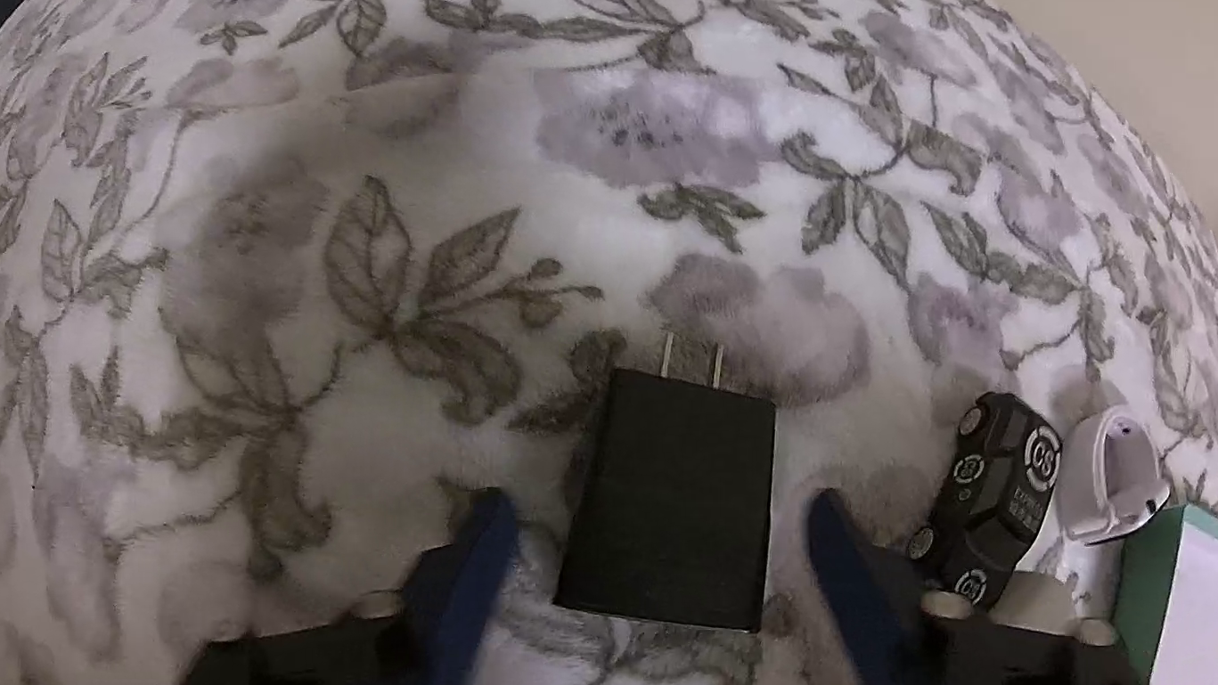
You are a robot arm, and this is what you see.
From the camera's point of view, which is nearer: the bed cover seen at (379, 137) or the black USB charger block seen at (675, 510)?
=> The black USB charger block is closest.
